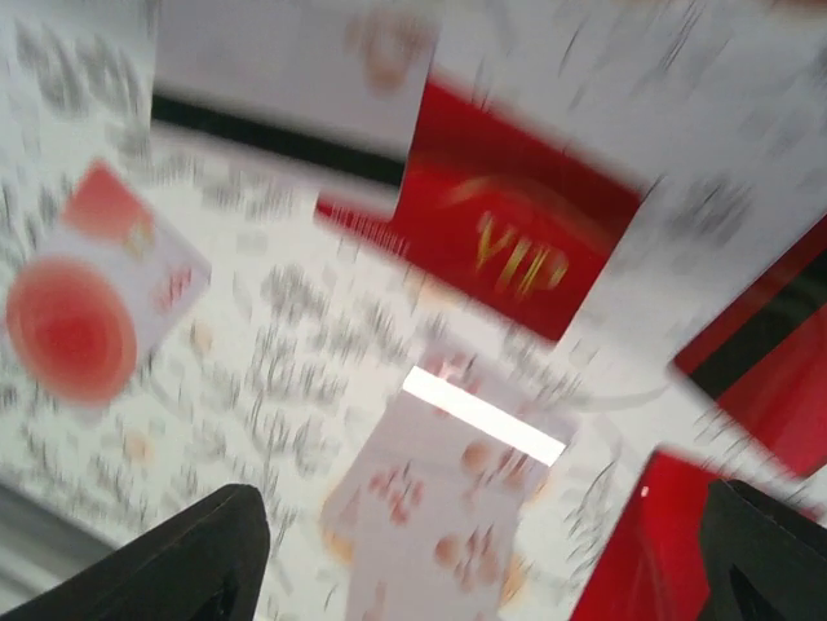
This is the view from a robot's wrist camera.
**Question:** Jaw opening for the pale VIP card at (111,278)?
**Answer:** A grasp on the pale VIP card at (111,278) requires a jaw opening of about 2.1 inches.

**Question:** What depth does the camera see the pale VIP card at (111,278) at?
**Answer:** Relative to the camera, the pale VIP card at (111,278) sits at a depth of 7.5 inches.

**Question:** Estimate the camera's range to the red VIP card at (511,219).
**Answer:** The camera sees the red VIP card at (511,219) at a depth of 6.4 inches.

